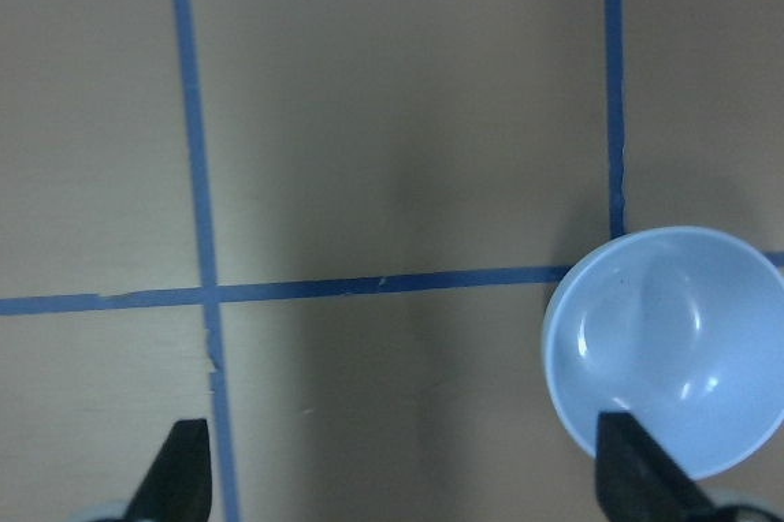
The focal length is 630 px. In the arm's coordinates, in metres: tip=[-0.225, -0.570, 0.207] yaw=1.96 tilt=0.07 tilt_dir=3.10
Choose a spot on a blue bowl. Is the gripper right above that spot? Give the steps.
Blue bowl: pixel (669, 349)
Spot straight below the gripper: (363, 283)
Offset right in the picture ≈ 0.180 m
Offset up in the picture ≈ -0.044 m
Picture right, in the arm's axes = (cos(yaw), sin(yaw)) = (cos(1.96), sin(1.96)) = (-0.379, 0.925)
Picture up, in the arm's axes = (-sin(yaw), cos(yaw)) = (-0.925, -0.379)
Move = offset right × picture right + offset up × picture up = 0.180 × (-0.379, 0.925) + (-0.044) × (-0.925, -0.379) = (-0.028, 0.183) m
Goal = tip + move = (-0.225, -0.570) + (-0.028, 0.183) = (-0.253, -0.387) m
Distance to move = √((-0.028)² + 0.183²) = 0.185 m
Lined up (within 0.02 m)? 0.185 ≥ 0.02, so no
